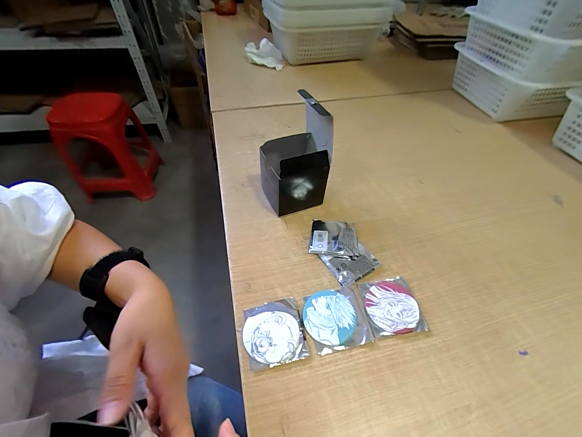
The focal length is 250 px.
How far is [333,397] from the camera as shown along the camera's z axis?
26.0cm

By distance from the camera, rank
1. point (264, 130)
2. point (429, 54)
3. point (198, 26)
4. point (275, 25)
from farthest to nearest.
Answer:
point (198, 26), point (429, 54), point (275, 25), point (264, 130)

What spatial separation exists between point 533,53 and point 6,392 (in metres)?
0.911

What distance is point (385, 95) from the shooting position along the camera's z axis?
692 mm

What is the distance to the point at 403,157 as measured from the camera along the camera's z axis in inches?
20.45

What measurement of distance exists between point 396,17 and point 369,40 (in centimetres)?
43.9

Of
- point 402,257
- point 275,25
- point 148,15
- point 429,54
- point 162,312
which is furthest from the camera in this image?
point 148,15

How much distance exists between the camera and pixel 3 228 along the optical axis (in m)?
0.245

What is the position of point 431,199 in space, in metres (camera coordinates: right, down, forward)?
(0.248, -0.033, 0.449)

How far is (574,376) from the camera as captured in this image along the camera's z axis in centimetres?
28.2

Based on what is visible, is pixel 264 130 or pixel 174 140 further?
pixel 174 140

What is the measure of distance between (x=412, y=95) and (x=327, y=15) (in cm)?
32.2

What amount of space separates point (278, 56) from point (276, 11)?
0.118 m

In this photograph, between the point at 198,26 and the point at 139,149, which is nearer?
the point at 198,26

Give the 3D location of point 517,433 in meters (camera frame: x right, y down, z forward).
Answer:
(0.220, 0.209, 0.248)

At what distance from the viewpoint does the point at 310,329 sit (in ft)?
0.973

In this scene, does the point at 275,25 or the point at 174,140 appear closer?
the point at 275,25

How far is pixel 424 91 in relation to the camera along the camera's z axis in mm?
722

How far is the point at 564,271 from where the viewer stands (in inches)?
14.42

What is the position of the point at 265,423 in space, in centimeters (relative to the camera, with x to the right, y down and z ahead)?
(-2.5, 19.6, 24.4)

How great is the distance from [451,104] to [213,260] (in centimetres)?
105.3

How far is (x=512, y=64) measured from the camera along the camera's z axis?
554mm

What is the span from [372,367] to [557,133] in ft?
2.175
